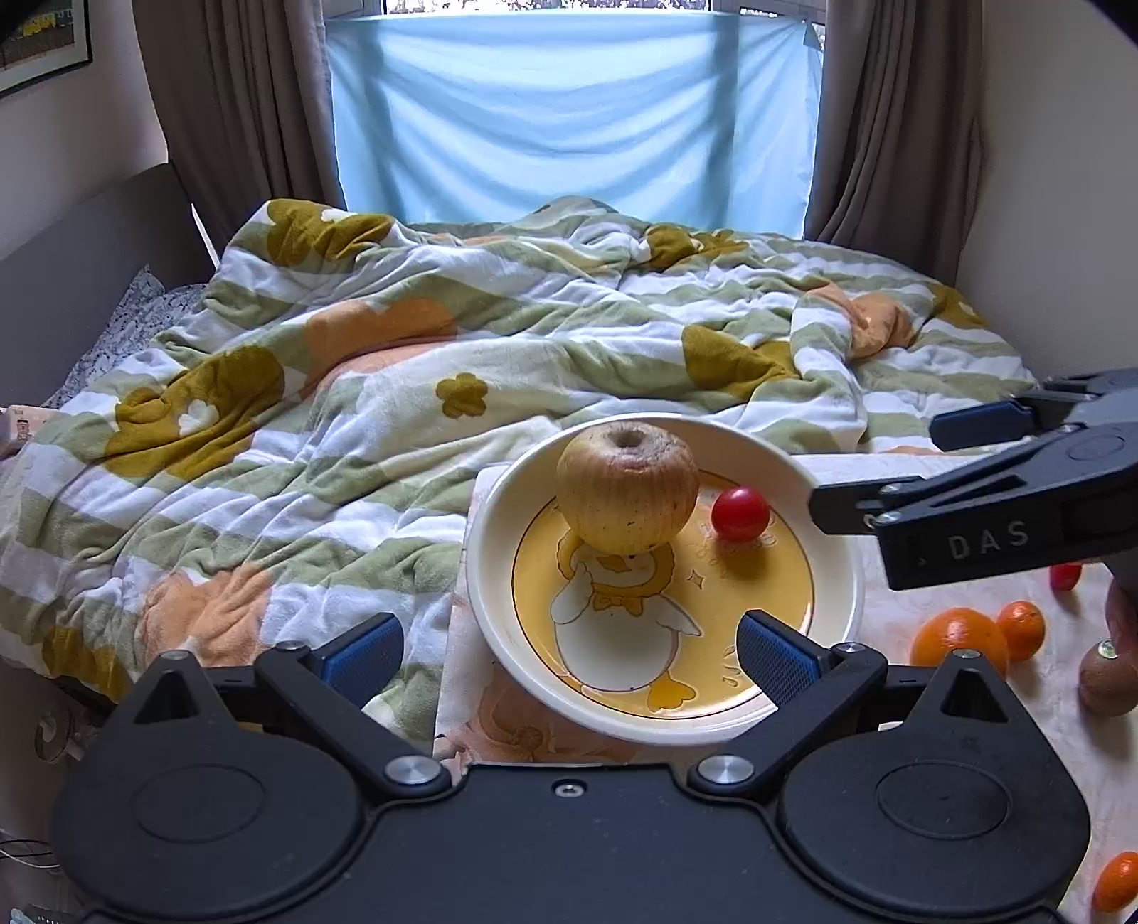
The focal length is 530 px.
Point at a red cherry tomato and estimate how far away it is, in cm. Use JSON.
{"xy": [740, 512], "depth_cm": 26.8}
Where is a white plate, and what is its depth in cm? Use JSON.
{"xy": [491, 548], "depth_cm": 25.9}
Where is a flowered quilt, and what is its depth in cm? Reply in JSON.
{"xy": [427, 370], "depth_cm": 64.8}
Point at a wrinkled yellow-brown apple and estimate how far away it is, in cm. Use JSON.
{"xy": [626, 487], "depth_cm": 23.6}
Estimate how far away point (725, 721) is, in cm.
19.7
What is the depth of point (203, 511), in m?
0.558
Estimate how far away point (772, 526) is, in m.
0.284
